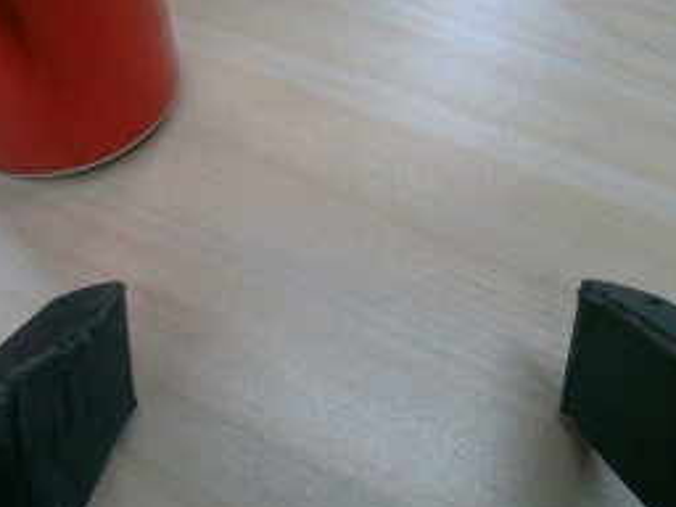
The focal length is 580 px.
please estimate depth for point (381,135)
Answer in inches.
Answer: Somewhere near 5.4 in.
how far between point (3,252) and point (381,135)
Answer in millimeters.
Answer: Just about 87 mm.
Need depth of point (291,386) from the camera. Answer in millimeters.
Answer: It's roughly 105 mm from the lens.
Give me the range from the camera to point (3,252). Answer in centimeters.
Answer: 11.4 cm.
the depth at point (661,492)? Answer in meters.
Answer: The camera is 0.073 m from point (661,492).
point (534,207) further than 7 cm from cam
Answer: Yes.
